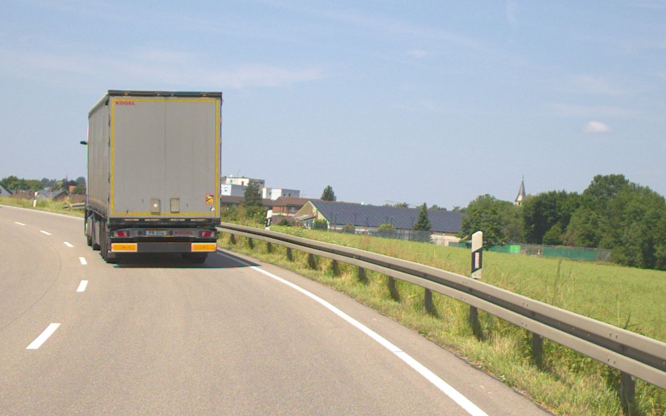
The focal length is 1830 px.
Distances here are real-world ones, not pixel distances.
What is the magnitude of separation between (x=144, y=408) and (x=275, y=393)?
58.5 inches

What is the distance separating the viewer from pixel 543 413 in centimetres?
1358

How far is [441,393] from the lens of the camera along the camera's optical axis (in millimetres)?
14917

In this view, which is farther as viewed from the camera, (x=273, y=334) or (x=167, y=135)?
(x=167, y=135)

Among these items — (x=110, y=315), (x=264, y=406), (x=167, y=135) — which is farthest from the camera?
(x=167, y=135)

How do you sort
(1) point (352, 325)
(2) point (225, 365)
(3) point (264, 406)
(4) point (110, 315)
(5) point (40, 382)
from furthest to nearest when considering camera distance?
(4) point (110, 315) > (1) point (352, 325) > (2) point (225, 365) > (5) point (40, 382) > (3) point (264, 406)

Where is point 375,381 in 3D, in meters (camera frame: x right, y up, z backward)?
(0.37, -1.51, -16.02)

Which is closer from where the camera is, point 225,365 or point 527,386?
point 527,386

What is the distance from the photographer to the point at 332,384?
15.7 meters

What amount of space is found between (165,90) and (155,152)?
4.49 feet

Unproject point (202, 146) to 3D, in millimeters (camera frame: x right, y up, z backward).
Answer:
(-2887, 1332, -40294)

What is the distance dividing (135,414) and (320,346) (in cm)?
648

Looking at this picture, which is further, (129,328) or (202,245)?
(202,245)

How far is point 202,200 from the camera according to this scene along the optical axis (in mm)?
40317

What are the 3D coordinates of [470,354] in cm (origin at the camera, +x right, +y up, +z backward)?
(139, -148, -1849)

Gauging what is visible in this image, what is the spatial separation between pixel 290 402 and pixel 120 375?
103 inches

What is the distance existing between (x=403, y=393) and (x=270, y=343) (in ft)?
16.8

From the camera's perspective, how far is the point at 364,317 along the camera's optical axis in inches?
959

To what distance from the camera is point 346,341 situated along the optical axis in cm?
2057

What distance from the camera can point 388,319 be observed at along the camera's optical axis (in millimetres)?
23839

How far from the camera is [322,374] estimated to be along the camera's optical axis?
16570mm

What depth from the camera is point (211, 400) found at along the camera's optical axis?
14325mm

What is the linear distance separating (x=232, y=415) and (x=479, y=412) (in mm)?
1863
